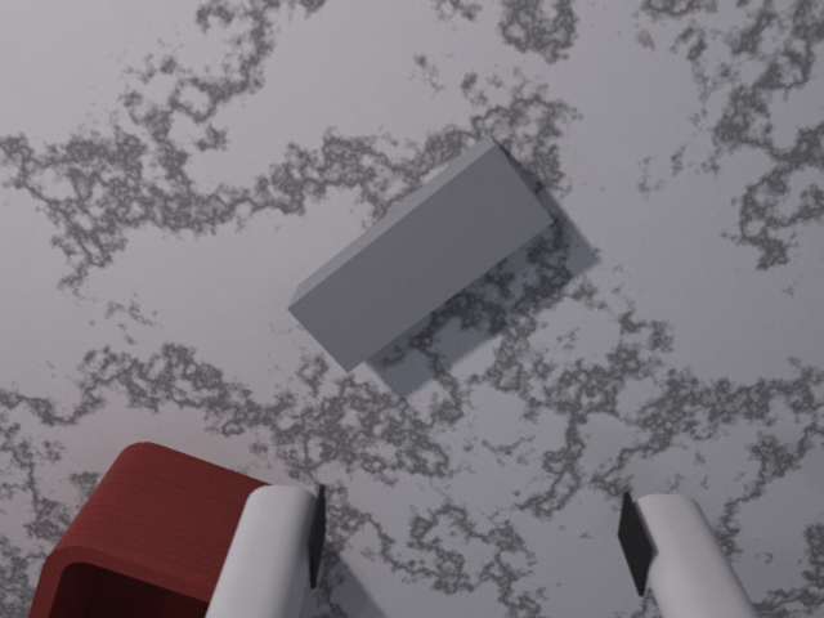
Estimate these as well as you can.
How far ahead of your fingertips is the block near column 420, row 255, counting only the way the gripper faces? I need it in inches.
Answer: 5 inches.
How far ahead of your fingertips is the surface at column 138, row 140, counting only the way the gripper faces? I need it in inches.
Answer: 6 inches.
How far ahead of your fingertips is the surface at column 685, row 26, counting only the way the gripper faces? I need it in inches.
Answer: 6 inches.
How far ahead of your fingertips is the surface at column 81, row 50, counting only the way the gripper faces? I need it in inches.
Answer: 6 inches.
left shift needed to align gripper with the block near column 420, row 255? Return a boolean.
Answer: True
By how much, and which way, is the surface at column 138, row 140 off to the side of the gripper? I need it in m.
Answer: 0.11 meters left.
